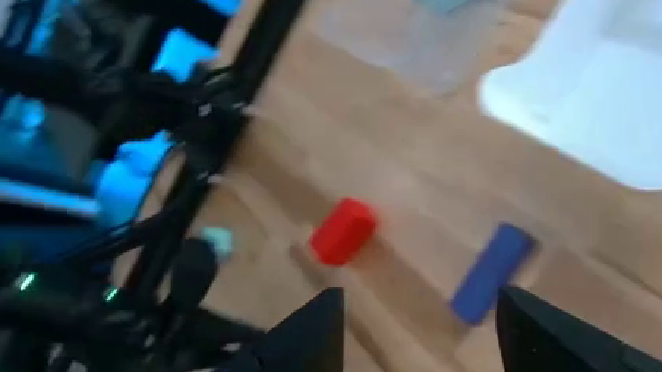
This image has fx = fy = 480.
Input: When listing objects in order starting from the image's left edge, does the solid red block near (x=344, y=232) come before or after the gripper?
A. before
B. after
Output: A. before
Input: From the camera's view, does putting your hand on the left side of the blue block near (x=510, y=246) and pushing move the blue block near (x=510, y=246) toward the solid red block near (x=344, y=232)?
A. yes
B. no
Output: B. no
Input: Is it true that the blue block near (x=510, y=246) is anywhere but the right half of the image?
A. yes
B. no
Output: B. no
